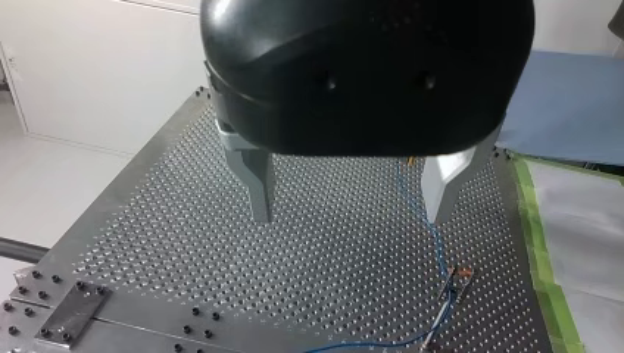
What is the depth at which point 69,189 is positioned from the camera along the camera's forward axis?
6.010 ft

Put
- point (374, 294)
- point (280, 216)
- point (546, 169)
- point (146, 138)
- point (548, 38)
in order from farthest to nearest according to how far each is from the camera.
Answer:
point (146, 138) > point (548, 38) > point (546, 169) > point (280, 216) > point (374, 294)

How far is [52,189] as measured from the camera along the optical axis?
1.816 meters

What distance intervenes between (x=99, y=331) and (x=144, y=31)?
1.354m

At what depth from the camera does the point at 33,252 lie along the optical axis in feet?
2.395

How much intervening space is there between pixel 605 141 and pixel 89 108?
1.885 m

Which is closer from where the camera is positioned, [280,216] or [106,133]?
[280,216]

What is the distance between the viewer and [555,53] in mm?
1442

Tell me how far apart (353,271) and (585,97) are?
3.215 ft

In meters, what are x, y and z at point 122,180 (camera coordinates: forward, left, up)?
(0.851, 0.368, 0.020)

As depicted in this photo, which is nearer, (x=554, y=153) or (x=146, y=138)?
(x=554, y=153)

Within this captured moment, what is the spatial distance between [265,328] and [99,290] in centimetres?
24.7

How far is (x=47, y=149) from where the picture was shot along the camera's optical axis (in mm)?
2006

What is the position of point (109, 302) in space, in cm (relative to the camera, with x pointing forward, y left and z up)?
(64.0, 29.6, -16.0)

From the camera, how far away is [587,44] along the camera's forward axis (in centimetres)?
157.8

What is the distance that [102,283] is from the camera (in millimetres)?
663

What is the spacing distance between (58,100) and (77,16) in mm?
416

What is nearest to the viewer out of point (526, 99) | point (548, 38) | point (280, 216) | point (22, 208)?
point (280, 216)

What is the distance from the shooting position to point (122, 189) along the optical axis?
0.832m

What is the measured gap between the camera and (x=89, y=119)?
194.4 cm

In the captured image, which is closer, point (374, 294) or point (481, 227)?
point (374, 294)

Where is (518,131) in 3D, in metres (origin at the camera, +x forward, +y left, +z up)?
(1.217, -0.547, 0.160)

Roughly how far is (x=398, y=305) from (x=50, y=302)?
0.506 meters
